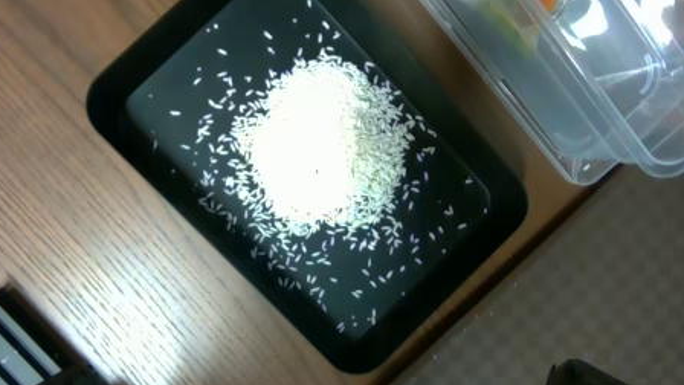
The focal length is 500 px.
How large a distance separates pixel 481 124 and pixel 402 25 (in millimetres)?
98

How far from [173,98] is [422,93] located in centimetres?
18.5

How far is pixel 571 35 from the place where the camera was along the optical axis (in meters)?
0.395

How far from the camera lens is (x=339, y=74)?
0.375 meters

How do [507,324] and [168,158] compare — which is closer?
[168,158]

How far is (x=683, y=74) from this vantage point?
38.6 cm

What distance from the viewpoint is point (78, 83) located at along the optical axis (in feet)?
1.149

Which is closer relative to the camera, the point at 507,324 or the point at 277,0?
the point at 277,0

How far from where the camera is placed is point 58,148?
0.349m

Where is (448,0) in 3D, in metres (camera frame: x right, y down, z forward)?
(0.079, -0.143, 0.378)

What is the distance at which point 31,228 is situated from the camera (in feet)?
1.138

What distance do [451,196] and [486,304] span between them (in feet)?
0.298

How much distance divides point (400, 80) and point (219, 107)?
0.138m

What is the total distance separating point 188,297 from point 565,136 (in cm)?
30.5

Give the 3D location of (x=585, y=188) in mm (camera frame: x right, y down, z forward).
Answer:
(196, -3, 406)

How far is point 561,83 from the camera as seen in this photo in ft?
1.082

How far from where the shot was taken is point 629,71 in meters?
0.402

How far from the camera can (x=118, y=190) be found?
355 millimetres

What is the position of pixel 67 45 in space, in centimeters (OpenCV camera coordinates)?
(-19.5, -10.5, 34.8)

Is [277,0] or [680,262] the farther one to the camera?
[680,262]

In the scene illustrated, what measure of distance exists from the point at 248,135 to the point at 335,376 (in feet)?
0.643
